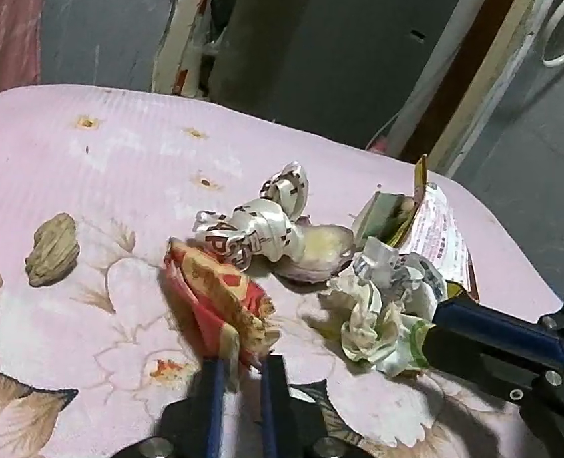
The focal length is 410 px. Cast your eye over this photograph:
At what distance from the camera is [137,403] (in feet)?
0.331

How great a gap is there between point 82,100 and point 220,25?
146.2 centimetres

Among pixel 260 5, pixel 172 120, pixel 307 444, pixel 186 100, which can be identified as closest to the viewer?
pixel 307 444

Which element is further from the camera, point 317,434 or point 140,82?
point 140,82

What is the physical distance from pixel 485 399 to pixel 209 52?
1.607 meters

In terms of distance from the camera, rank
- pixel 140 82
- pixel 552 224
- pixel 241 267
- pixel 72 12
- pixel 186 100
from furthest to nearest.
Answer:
pixel 552 224, pixel 140 82, pixel 72 12, pixel 186 100, pixel 241 267

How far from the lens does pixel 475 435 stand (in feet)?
0.445

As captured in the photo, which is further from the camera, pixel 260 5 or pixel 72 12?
pixel 260 5

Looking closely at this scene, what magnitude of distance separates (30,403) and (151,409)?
3.5cm

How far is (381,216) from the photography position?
0.709ft

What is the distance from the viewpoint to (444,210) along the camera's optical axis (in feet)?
0.710

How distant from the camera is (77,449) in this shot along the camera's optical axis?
84 millimetres

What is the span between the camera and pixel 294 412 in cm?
8.9

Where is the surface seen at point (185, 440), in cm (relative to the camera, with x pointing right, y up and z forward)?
(-2.0, -4.5, 7.6)

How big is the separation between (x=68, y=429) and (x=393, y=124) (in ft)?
4.414

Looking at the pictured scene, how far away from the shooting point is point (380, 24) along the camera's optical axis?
1080 millimetres

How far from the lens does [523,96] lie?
2.928 feet

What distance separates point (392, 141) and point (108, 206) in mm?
1234

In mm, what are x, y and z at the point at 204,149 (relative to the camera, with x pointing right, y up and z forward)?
(-45, 47, 235)

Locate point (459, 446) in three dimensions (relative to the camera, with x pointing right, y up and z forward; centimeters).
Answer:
(7.0, -7.9, 12.8)

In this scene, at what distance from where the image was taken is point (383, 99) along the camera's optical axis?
4.167ft

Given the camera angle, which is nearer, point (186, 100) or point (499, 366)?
point (499, 366)

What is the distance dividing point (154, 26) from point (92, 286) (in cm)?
58.8
